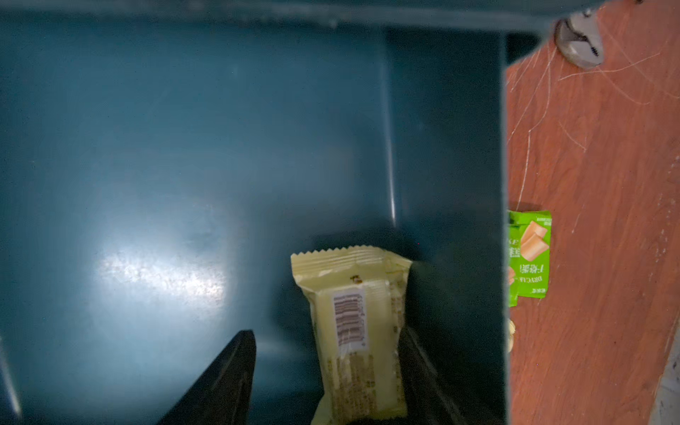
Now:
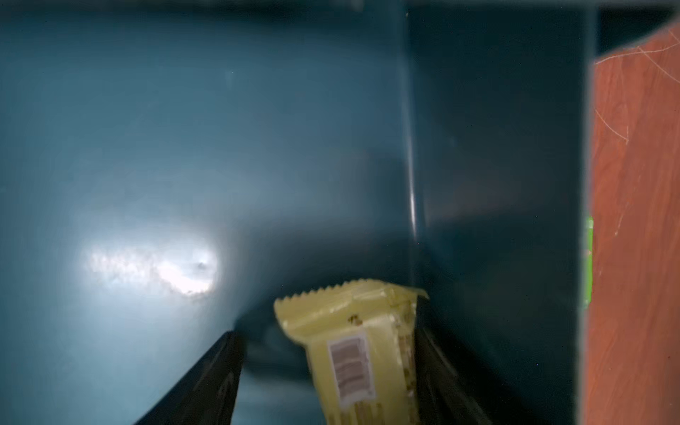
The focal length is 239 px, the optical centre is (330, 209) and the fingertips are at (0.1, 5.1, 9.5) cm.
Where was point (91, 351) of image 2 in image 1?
[106, 311]
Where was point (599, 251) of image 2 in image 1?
[557, 246]
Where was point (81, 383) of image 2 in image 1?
[97, 339]
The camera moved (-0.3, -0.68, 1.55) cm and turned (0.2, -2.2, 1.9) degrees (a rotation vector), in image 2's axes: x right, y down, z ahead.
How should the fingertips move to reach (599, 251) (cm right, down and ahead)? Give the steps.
Same point in image 1: (557, 246)
Lens distortion: small
With the camera's turn undone = (557, 246) rotated by (-0.2, 2.2, -1.9) degrees = (576, 240)
Parallax in x = 576 - 599 = -23 px
Pixels from centre = 576 - 330 = 246 px
Depth = (focal length * move right - pixels from centre * move ahead) / parallax = (239 * (-0.3) - 246 * 1.55) / (-23) = (-71.7 - 381.3) / (-23) = -453 / (-23) = 19.7 cm
Right of the camera: about 22.3 cm
Down from the camera: about 3.2 cm
Offset = (right, down, depth) - fingertips = (22.3, 3.2, 19.7) - (0.1, 5.1, 9.5) = (22.2, -1.9, 10.2) cm
Would the fingertips close on that exact spot? no
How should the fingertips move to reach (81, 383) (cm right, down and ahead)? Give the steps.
Same point in image 1: (97, 339)
Lens distortion: small
With the camera's turn undone = (97, 339) rotated by (-0.2, 2.2, -1.9) degrees = (118, 343)
Parallax in y = 343 - 383 = -40 px
Pixels from centre = 343 - 209 = 134 px
Depth = (focal length * move down - pixels from centre * move ahead) / parallax = (239 * (-0.68) - 134 * 1.55) / (-40) = (-162.52 - 207.7) / (-40) = -370.22 / (-40) = 9.3 cm
Right of the camera: about -9.7 cm
Down from the camera: about 6.3 cm
Offset = (right, down, depth) - fingertips = (-9.7, 6.3, 9.3) - (0.1, 5.1, 9.5) = (-9.8, 1.2, -0.2) cm
Would the fingertips close on that exact spot? no
